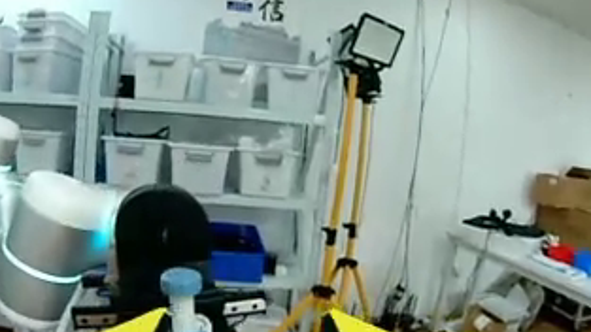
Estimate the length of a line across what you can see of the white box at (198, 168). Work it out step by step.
Actual span ≈ 24.2 cm
Endpoints: (173, 167), (225, 170)
Apparent span = √((225 - 173)² + (170 - 167)²) = 52 px
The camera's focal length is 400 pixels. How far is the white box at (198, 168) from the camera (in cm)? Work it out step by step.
Distance = focal length × actual span / apparent span = 400 × 24.2 / 52 = 186.2 cm
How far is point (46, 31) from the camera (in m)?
1.721
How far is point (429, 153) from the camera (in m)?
2.603
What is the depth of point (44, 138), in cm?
180.3
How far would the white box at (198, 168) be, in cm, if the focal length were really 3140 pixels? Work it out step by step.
Distance = focal length × actual span / apparent span = 3140 × 24.2 / 52 = 1461.3 cm
